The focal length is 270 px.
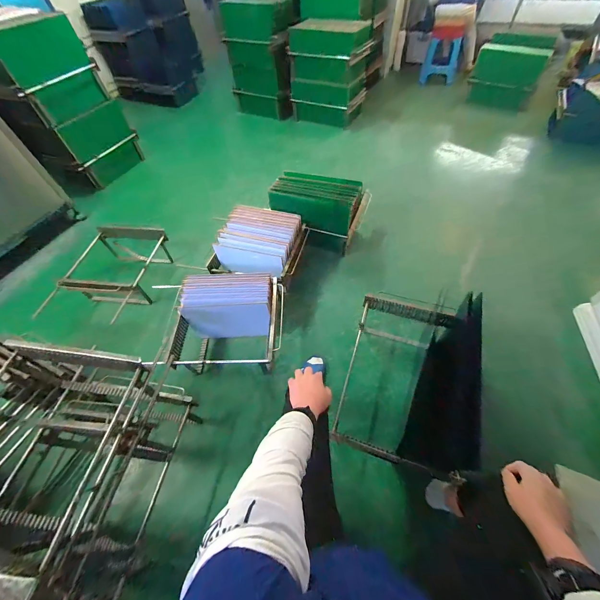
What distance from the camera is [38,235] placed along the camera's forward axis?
2.105 m

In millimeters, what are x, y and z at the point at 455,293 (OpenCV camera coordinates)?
(1290, -54, 2228)

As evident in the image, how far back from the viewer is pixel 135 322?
1828 mm

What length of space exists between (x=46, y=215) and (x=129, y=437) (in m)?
2.239

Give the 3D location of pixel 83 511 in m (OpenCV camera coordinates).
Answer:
(-0.538, 0.525, 0.666)

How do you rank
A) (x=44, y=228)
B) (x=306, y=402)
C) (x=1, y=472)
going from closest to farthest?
(x=306, y=402) < (x=1, y=472) < (x=44, y=228)

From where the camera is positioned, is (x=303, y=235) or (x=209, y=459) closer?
(x=209, y=459)

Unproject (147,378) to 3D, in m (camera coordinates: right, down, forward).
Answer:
(-0.500, 0.256, 0.876)

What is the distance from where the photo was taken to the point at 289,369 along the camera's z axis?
1357mm

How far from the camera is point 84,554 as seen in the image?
2.170 ft

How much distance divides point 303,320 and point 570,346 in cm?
157.2

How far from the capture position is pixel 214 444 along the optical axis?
3.765 ft

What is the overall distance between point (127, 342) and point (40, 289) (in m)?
0.566

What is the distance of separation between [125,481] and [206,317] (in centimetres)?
73.6

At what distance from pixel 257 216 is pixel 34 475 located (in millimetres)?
1403

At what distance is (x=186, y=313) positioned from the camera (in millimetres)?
1300

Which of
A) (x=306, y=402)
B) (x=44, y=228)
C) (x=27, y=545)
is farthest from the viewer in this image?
(x=44, y=228)

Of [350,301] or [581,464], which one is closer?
[581,464]

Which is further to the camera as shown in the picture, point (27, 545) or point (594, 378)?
point (594, 378)

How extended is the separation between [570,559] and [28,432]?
162.2cm

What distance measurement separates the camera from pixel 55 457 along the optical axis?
0.962 m

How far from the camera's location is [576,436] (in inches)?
54.41

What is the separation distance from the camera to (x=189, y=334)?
4.284 ft
